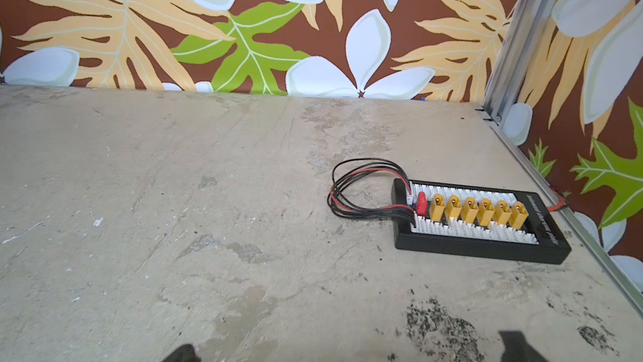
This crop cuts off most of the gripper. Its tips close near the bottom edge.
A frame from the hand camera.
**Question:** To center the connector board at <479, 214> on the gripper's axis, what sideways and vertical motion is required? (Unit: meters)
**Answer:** Shift 0.111 meters right and 0.055 meters down.

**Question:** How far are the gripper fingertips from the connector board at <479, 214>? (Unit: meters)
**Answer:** 0.210 meters away.

